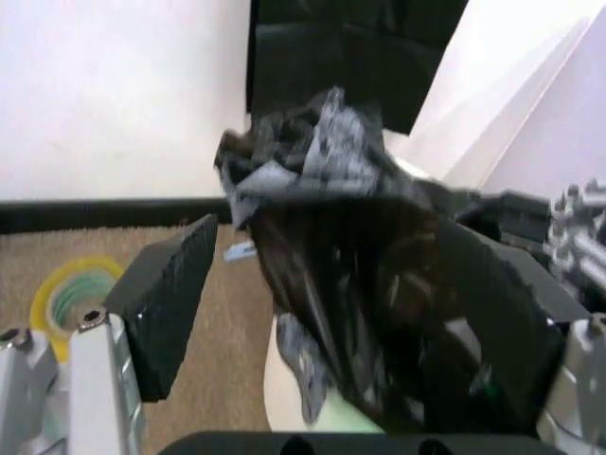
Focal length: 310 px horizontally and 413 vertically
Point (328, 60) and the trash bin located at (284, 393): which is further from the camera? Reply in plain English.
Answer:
For point (328, 60) versus the trash bin located at (284, 393), the deeper object is point (328, 60).
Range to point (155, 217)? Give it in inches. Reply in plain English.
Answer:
Point (155, 217) lies at roughly 22.0 in from the camera.
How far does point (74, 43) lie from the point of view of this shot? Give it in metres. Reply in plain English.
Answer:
Seen from the camera, point (74, 43) lies at a depth of 0.376 m.
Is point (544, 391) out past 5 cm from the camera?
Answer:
Yes
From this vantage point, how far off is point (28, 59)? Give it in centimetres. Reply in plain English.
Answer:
The depth of point (28, 59) is 37.2 cm.
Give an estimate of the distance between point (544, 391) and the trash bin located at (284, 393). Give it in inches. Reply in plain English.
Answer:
distance from point (544, 391) to the trash bin located at (284, 393) is roughly 13.0 in
